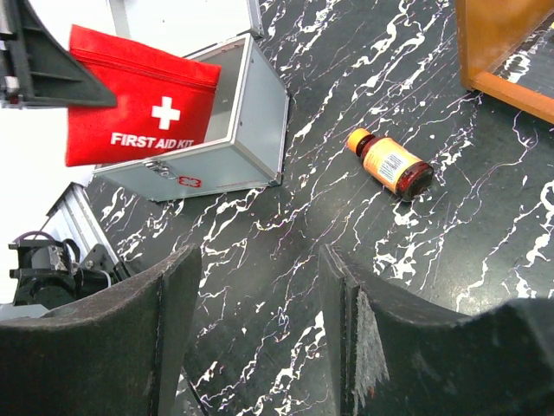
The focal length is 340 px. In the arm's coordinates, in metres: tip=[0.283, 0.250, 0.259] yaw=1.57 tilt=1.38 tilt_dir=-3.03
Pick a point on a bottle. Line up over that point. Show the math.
Bottle: at (402, 172)
Spot straight below the gripper: (385, 322)
Offset right in the image: about 0.049 m
Offset up in the image: about 0.132 m
Image right, in the arm's axes = (cos(yaw), sin(yaw)) = (cos(1.57), sin(1.57)) = (0.001, 1.000)
Image up, in the arm's axes = (-sin(yaw), cos(yaw)) = (-1.000, 0.001)
Move = offset right * image right + offset up * image up = 0.049 * (0.001, 1.000) + 0.132 * (-1.000, 0.001) = (-0.132, 0.049) m
Target = tip + move = (0.283, 0.250) + (-0.132, 0.049) = (0.151, 0.299) m
Length of the move = sqrt((-0.132)^2 + 0.049^2) = 0.141 m
Lined up already (within 0.02 m)? 0.141 >= 0.02, so no
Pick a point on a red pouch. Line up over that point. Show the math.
Red pouch: at (164, 91)
Spot straight below the gripper: (385, 322)
Offset right in the image: about -0.165 m
Offset up in the image: about 0.239 m
Image right, in the arm's axes = (cos(yaw), sin(yaw)) = (cos(1.57), sin(1.57)) = (0.001, 1.000)
Image up, in the arm's axes = (-sin(yaw), cos(yaw)) = (-1.000, 0.001)
Move = offset right * image right + offset up * image up = -0.165 * (0.001, 1.000) + 0.239 * (-1.000, 0.001) = (-0.239, -0.165) m
Target = tip + move = (0.283, 0.250) + (-0.239, -0.165) = (0.044, 0.085) m
Length of the move = sqrt((-0.239)^2 + (-0.165)^2) = 0.290 m
Lined up already (within 0.02 m)? 0.290 >= 0.02, so no
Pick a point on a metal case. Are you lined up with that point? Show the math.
Metal case: at (239, 156)
Spot straight below the gripper: (385, 322)
Offset right in the image: about -0.119 m
Offset up in the image: about 0.186 m
Image right, in the arm's axes = (cos(yaw), sin(yaw)) = (cos(1.57), sin(1.57)) = (0.001, 1.000)
Image up, in the arm's axes = (-sin(yaw), cos(yaw)) = (-1.000, 0.001)
Move = offset right * image right + offset up * image up = -0.119 * (0.001, 1.000) + 0.186 * (-1.000, 0.001) = (-0.186, -0.119) m
Target = tip + move = (0.283, 0.250) + (-0.186, -0.119) = (0.097, 0.131) m
Length of the move = sqrt((-0.186)^2 + (-0.119)^2) = 0.221 m
Lined up (within 0.02 m)? 0.221 >= 0.02, so no
